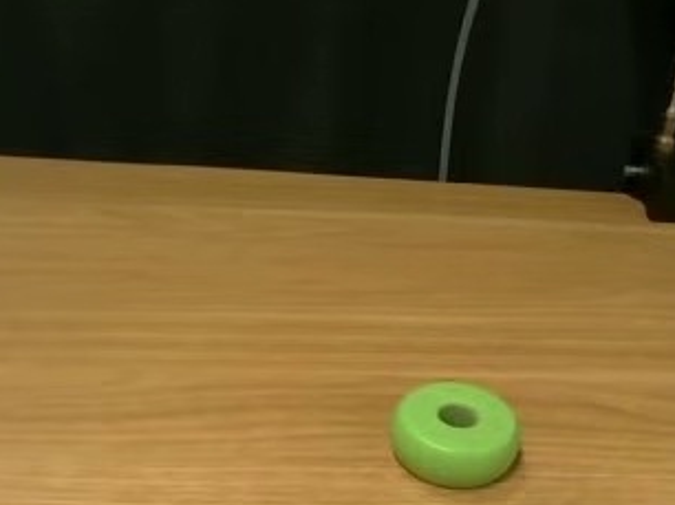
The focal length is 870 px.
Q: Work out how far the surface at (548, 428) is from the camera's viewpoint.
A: About 37.1 centimeters
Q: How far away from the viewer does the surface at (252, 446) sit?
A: About 35.0 centimeters
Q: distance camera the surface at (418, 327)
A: About 44.2 centimeters
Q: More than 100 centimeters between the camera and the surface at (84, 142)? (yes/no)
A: No
